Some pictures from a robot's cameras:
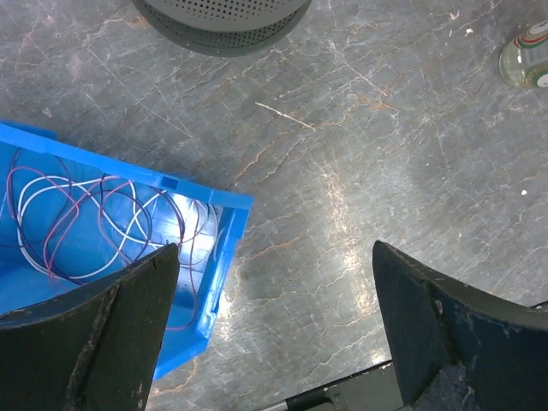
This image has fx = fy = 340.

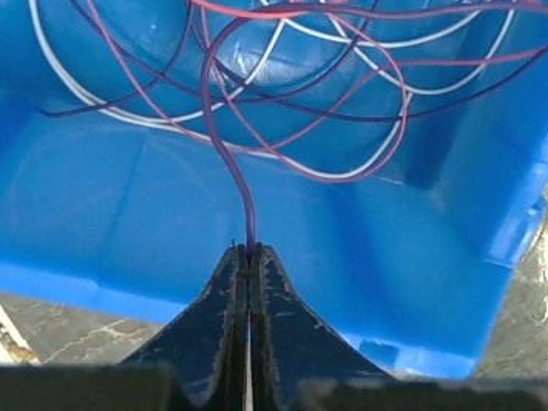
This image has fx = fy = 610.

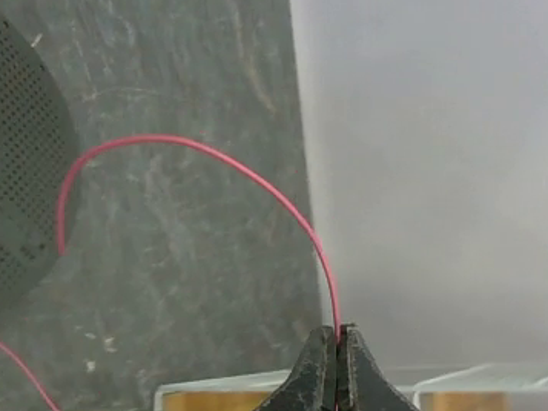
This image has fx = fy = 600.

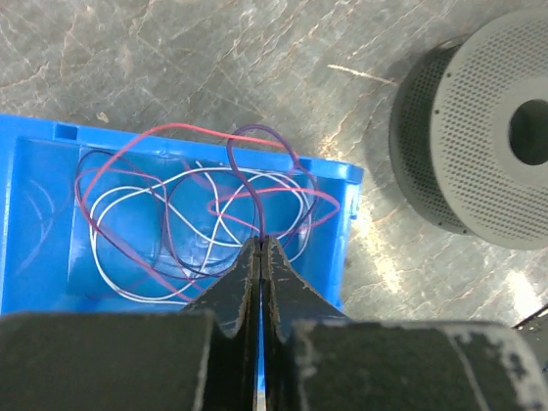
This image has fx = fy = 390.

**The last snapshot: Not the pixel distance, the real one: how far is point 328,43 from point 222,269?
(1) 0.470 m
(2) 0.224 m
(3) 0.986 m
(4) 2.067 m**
2

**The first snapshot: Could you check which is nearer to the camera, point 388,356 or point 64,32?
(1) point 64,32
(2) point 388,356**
1

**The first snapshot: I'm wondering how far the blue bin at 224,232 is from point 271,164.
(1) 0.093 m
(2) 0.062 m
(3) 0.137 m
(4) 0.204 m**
1

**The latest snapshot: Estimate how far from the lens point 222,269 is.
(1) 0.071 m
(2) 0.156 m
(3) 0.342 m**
3

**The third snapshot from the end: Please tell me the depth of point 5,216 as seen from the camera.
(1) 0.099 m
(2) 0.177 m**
2

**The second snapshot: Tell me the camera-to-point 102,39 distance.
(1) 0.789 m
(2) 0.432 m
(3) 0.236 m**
3

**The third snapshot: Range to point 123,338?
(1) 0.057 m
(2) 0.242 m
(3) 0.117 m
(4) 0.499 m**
4

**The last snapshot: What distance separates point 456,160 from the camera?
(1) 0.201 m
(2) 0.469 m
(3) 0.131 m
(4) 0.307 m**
4

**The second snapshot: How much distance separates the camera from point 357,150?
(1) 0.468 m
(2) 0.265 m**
2

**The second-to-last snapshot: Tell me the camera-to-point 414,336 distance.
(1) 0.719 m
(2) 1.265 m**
1

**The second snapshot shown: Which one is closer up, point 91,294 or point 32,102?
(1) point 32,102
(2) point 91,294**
2

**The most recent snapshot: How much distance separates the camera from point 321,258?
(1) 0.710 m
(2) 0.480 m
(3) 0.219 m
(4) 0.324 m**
4

